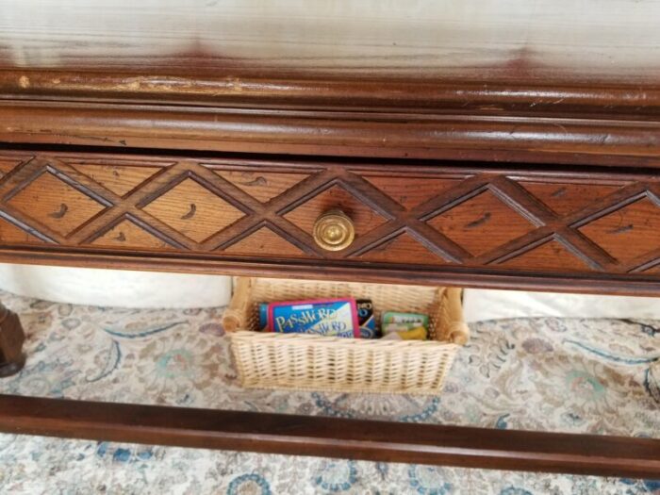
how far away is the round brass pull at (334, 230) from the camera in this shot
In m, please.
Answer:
0.767
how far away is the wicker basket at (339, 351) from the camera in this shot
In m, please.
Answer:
1.176
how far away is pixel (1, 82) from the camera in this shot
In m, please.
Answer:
0.720
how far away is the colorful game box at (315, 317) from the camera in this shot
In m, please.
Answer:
1.233
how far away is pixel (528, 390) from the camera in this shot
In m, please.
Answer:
1.240
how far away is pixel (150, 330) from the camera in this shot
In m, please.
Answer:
1.348
